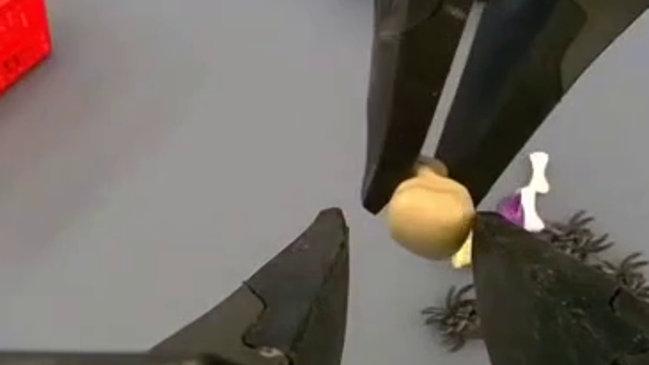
In this image, which is closer: pixel (500, 252) or pixel (405, 121)?
a. pixel (500, 252)
b. pixel (405, 121)
Answer:
a. pixel (500, 252)
Is pixel (392, 68) nearer to the camera than pixel (625, 192), or the other way round?
a. pixel (625, 192)
b. pixel (392, 68)
Answer:
b. pixel (392, 68)
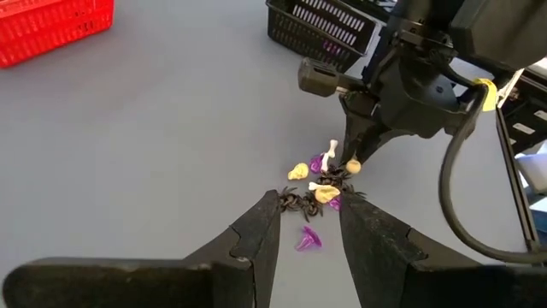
In this image, which is closer: pixel (343, 76) or pixel (343, 56)?
a. pixel (343, 76)
b. pixel (343, 56)
Answer:
a. pixel (343, 76)
Is pixel (75, 245) nearer to the camera than pixel (276, 157), or the other way round?
a. pixel (75, 245)
b. pixel (276, 157)
Answer:
a. pixel (75, 245)
